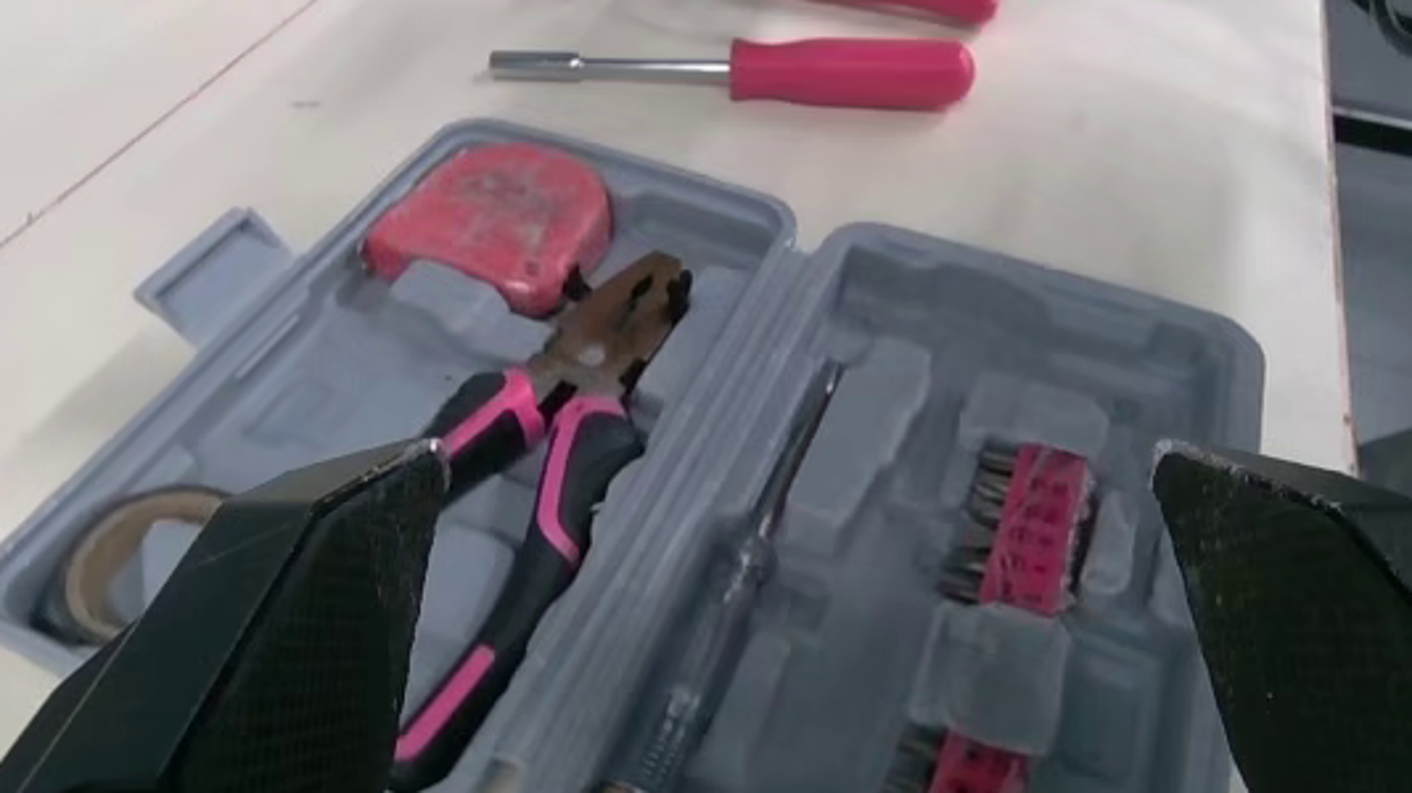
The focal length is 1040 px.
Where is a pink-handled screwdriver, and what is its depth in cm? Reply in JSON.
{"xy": [807, 72], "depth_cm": 36.4}
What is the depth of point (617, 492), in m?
0.237
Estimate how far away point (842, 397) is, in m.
0.258
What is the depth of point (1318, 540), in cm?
7.6
